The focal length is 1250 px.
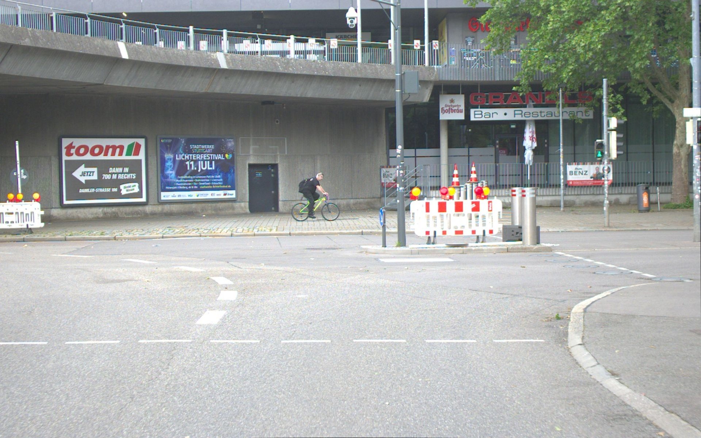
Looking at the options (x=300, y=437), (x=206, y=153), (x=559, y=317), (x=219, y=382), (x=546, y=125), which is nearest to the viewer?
(x=300, y=437)

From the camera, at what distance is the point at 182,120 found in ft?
170

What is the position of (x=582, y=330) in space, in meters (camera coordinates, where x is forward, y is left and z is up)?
(12.91, -2.42, -1.19)

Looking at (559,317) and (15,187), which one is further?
(15,187)

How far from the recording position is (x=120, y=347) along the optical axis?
12.0 meters

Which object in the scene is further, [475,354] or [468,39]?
[468,39]

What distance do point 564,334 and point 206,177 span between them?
39.9 m

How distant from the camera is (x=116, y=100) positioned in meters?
49.9

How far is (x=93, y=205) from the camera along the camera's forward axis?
49198 mm

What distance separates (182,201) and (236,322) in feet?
124

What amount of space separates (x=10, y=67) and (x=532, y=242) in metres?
19.6

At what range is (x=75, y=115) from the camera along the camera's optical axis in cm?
4892

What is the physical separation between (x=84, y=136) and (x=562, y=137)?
22.8 metres

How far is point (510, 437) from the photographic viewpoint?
25.7 ft

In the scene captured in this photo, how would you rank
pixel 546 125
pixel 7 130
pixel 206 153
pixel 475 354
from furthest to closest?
pixel 546 125
pixel 206 153
pixel 7 130
pixel 475 354

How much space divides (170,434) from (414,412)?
1.77 metres

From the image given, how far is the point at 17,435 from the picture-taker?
7.73m

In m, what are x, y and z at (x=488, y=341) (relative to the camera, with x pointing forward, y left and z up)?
(12.51, -1.40, -1.27)

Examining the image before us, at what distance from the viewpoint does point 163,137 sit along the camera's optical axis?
51221 mm

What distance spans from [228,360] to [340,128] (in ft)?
150

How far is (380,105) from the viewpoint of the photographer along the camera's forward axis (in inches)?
2194

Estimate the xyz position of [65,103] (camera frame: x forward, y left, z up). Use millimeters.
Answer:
(48640, 11011, 4297)

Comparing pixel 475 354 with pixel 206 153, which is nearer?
pixel 475 354
